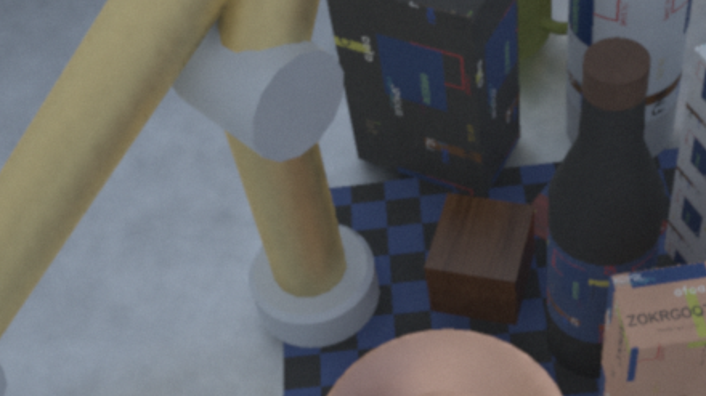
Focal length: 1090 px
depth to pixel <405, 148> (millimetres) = 745
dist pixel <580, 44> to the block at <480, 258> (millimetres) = 153
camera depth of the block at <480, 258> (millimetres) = 654
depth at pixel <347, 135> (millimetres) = 803
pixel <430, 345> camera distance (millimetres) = 655
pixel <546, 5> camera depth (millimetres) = 811
